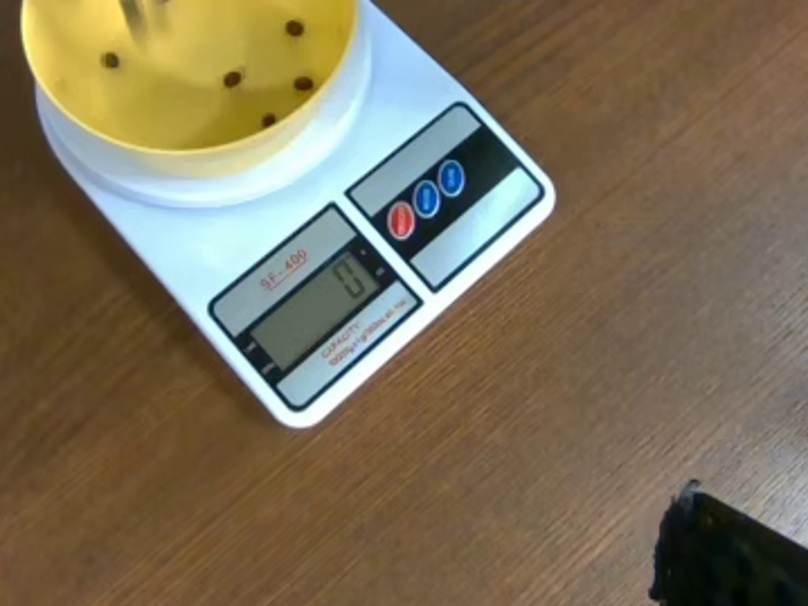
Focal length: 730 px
Q: Is the red button at 401,212 positioned to the left or right of the gripper in this frame?
A: right
Q: how far in front of the tool tip is the white rectangular digital scale at 311,273, along the approach
Answer in cm. Round it. Just the number.
A: 19
Q: For alignment with the blue button at 451,172, is a rightward move of the end effector required?
A: Yes
Q: Can you confirm the jaws are lined up with the white rectangular digital scale at 311,273 to within 2.9 cm?
A: No
Q: How should the TCP move, along its own three axes, to reach the bean-filled bowl at 185,39 in cm? Round it.
A: 6 left / 2 up / 24 forward
Q: Along the gripper's pointing direction, how far is the fingertip plane from the red button at 401,212 in cm? Round it. Just the number.
A: 21
